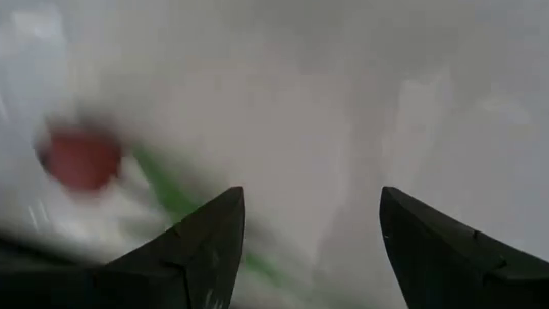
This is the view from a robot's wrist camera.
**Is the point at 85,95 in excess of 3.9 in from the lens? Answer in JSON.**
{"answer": true}

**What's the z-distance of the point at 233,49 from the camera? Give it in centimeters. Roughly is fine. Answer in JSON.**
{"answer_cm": 14}

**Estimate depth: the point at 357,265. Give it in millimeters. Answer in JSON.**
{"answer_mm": 192}

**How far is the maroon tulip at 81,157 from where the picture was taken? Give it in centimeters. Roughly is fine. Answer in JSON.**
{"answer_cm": 19}

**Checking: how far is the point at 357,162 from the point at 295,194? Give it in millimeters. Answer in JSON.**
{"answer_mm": 38}

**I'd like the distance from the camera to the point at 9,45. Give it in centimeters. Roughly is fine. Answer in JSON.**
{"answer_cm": 17}

